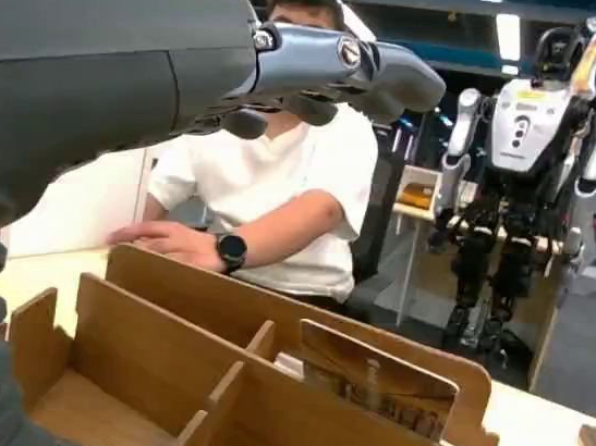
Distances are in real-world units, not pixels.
1. How far do you reckon the spot at (571, 244) is from the spot at (586, 120)? Answer in a sentence.
In the real scene, the spot at (571, 244) and the spot at (586, 120) are separated by 47.3 centimetres, point to point.
2. distance from camera to the spot at (270, 404)? Answer in a sentence.
In camera coordinates, the spot at (270, 404) has a depth of 18.4 centimetres.
3. With the spot at (109, 421) as zero, what's the depth of the spot at (571, 244)? Answer in a sentence.
Seen from the camera, the spot at (571, 244) lies further off than the spot at (109, 421) by about 148.0 centimetres.
